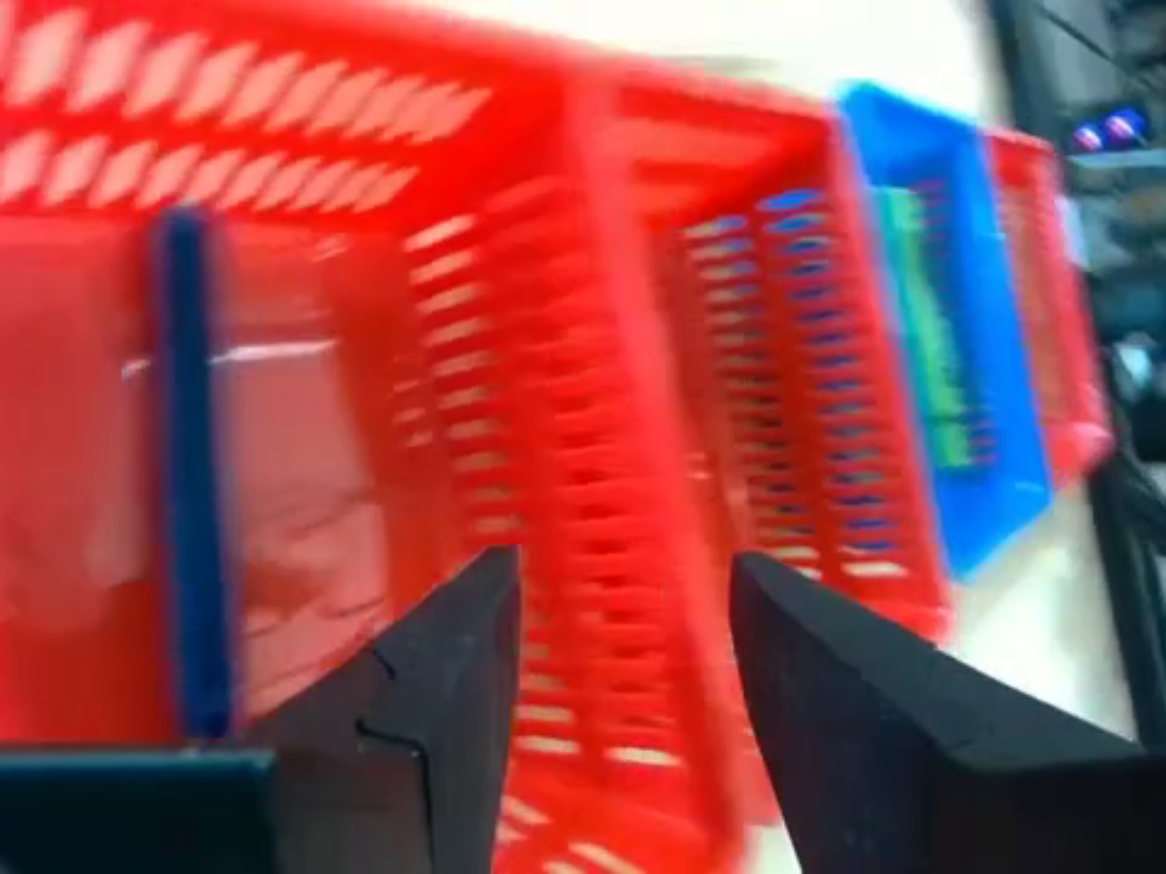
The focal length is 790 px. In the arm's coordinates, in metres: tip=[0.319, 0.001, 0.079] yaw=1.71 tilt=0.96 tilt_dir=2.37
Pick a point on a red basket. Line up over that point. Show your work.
Red basket: at (1074, 421)
Going straight down, the gripper lands at: (338, 582)
Gap right in the image ≈ 0.368 m
Gap up in the image ≈ 0.080 m
Image right, in the arm's axes = (cos(yaw), sin(yaw)) = (cos(1.71), sin(1.71)) = (-0.139, 0.990)
Image up, in the arm's axes = (-sin(yaw), cos(yaw)) = (-0.990, -0.139)
Move = gap right · image right + gap up · image up = 0.368 · (-0.139, 0.990) + 0.080 · (-0.990, -0.139) = (-0.130, 0.353) m
Goal = tip + move = (0.319, 0.001) + (-0.130, 0.353) = (0.189, 0.354) m
Distance to move = √((-0.130)² + 0.353²) = 0.376 m
Lined up already (within 0.02 m)? 0.376 ≥ 0.02, so no
